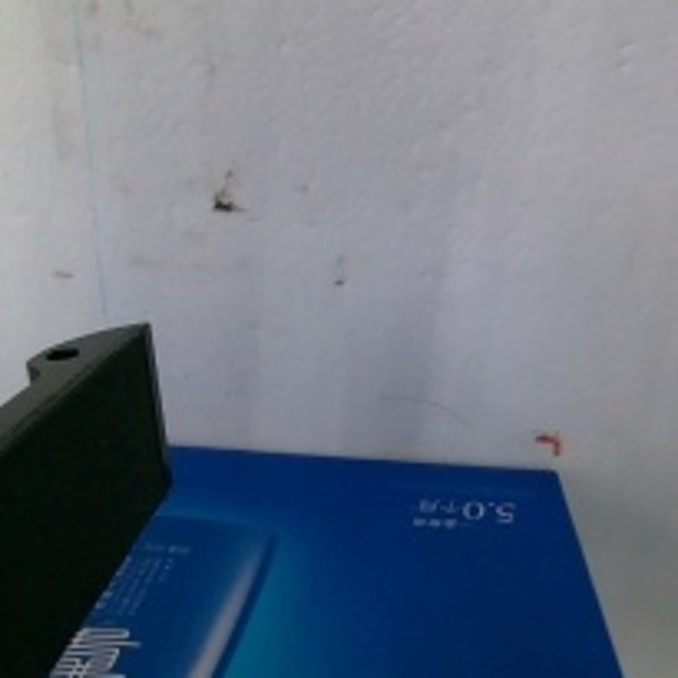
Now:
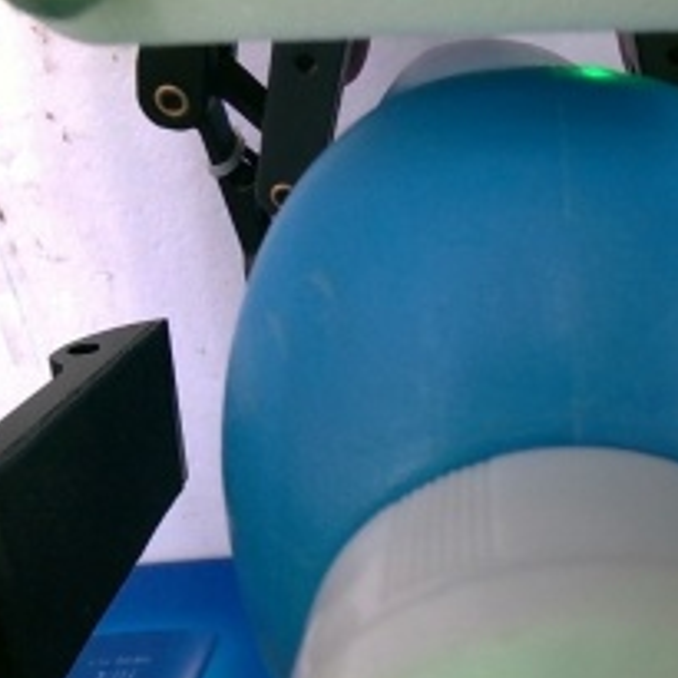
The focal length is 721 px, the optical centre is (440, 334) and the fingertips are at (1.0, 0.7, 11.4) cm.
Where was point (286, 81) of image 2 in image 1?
out of view
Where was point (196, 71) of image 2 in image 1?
out of view
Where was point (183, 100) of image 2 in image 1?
out of view
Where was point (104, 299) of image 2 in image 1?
[197, 97]
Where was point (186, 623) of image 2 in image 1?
[241, 518]
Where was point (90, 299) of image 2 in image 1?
[180, 94]
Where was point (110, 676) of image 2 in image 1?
[140, 563]
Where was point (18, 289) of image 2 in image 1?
[86, 61]
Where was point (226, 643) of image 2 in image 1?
[287, 548]
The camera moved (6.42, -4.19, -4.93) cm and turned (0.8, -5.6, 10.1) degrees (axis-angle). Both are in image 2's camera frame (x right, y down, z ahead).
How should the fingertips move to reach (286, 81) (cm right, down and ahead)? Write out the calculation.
Same point in image 1: out of view, so can't triangulate
Estimated depth ~ 12.1 cm
Right of the camera = (x - centre x) * depth / focal length = (286 - 440) * 12.1 / 721 = -2.6 cm
Down from the camera = (y - centre y) * depth / focal length = (81 - 334) * 12.1 / 721 = -4.2 cm
From the fingertips = (right, down, depth) - fingertips = (-2.6, -4.2, 12.1) - (1.0, 0.7, 11.4) = (-3.6, -4.9, 0.7) cm
Would closing now pinch that exact spot? no
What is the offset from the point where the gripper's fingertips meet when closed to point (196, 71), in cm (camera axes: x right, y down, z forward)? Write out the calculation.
Same point in image 1: out of view, so can't triangulate
Estimated depth ~ 12.1 cm
Right of the camera = (x - centre x) * depth / focal length = (196 - 440) * 12.1 / 721 = -4.1 cm
Down from the camera = (y - centre y) * depth / focal length = (71 - 334) * 12.1 / 721 = -4.4 cm
From the fingertips = (right, down, depth) - fingertips = (-4.1, -4.4, 12.1) - (1.0, 0.7, 11.4) = (-5.1, -5.1, 0.7) cm
Would closing now pinch that exact spot? no
